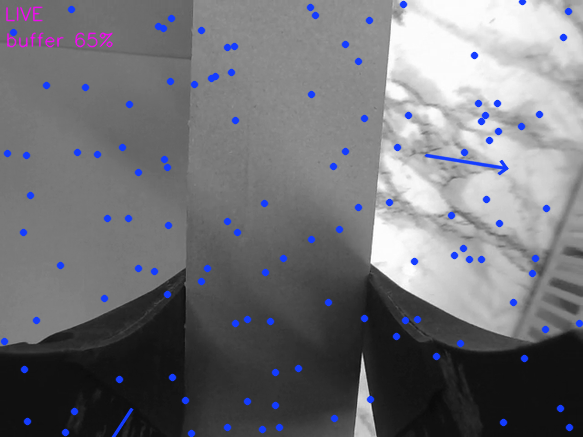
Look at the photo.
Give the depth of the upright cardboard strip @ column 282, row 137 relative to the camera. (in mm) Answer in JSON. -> {"estimate_mm": 106}
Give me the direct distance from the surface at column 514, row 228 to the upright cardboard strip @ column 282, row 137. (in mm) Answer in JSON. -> {"estimate_mm": 302}
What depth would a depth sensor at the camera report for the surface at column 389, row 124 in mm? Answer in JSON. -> {"estimate_mm": 306}
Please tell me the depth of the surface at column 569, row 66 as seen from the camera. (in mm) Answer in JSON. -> {"estimate_mm": 316}
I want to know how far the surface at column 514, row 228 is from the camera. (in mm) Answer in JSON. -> {"estimate_mm": 325}
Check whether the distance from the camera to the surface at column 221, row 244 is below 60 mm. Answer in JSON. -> {"estimate": false}
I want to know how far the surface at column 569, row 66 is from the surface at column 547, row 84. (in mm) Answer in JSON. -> {"estimate_mm": 25}
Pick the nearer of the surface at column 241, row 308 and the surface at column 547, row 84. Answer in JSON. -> {"estimate": "surface at column 241, row 308"}
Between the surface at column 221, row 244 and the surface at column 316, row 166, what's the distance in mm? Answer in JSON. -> {"estimate_mm": 37}
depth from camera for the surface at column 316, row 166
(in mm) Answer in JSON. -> {"estimate_mm": 109}
